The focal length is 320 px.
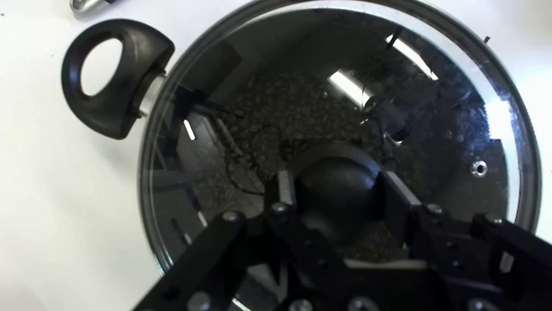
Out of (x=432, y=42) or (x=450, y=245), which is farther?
(x=432, y=42)

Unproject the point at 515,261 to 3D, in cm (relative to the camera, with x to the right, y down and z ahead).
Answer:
(8.3, 3.7, 11.0)

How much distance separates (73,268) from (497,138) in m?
0.388

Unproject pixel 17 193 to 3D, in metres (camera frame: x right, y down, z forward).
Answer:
(-0.263, 0.038, 0.323)

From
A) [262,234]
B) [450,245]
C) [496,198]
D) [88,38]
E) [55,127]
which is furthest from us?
[55,127]

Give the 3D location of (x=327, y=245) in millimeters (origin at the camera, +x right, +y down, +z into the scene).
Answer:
(16, 28, 97)

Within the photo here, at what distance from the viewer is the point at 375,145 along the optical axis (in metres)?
0.211

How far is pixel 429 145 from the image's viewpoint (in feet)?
0.694

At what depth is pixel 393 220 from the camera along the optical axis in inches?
5.86

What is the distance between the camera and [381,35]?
0.215 meters

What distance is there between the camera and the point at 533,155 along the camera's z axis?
209 millimetres

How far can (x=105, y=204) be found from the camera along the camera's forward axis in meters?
0.320

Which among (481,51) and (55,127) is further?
(55,127)

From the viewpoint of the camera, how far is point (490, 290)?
7.8cm

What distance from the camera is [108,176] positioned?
0.321 metres

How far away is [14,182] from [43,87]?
0.102 meters

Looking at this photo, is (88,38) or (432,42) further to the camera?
(88,38)

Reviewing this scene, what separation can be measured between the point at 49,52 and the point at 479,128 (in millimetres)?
394

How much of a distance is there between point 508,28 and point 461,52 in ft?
0.531

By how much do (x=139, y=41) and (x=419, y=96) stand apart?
0.693 feet

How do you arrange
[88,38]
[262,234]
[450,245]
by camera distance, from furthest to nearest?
[88,38]
[262,234]
[450,245]

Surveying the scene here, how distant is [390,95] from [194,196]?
14.7 cm

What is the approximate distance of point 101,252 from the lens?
320mm
